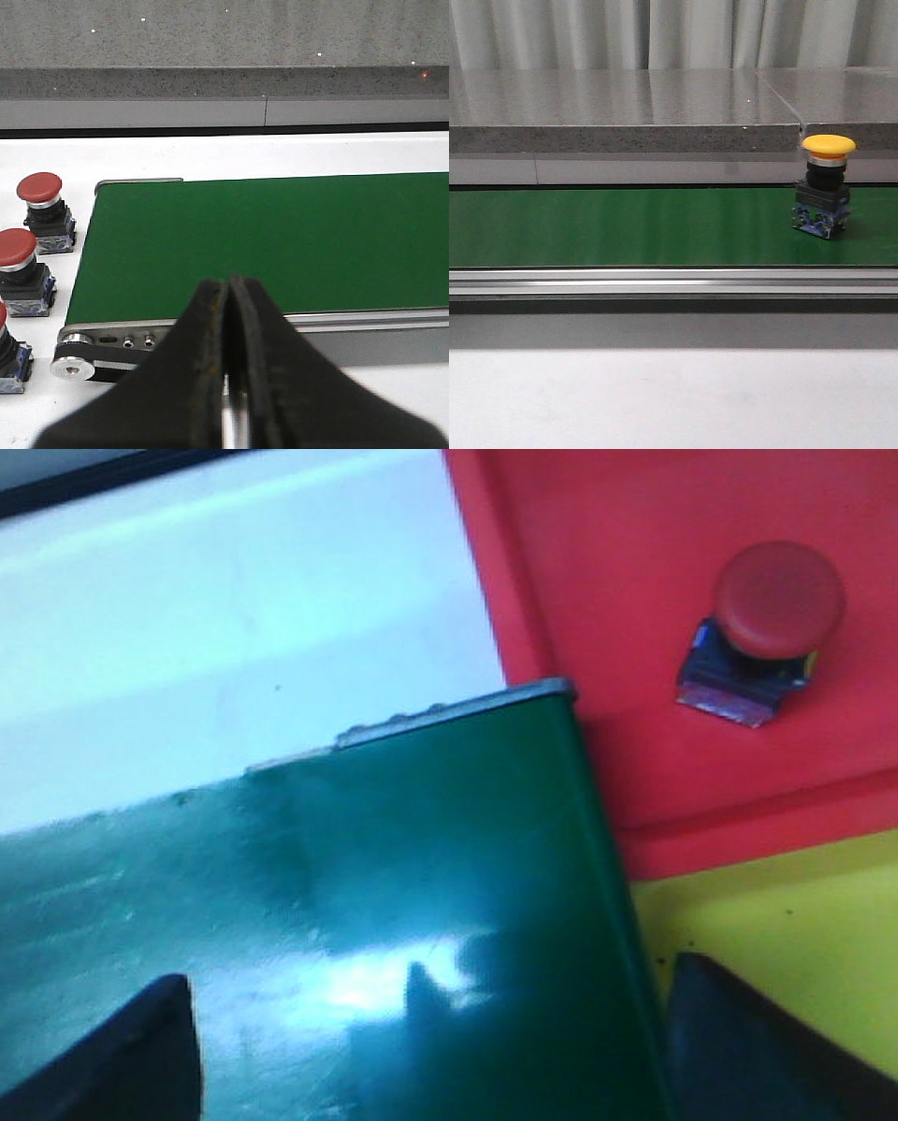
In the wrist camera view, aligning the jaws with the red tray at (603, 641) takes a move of 7 cm to the right and 2 cm up.
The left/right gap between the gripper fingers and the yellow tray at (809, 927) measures 14 cm to the right.
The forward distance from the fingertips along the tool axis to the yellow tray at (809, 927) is 17 cm.
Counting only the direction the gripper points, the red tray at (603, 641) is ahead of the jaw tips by 23 cm.
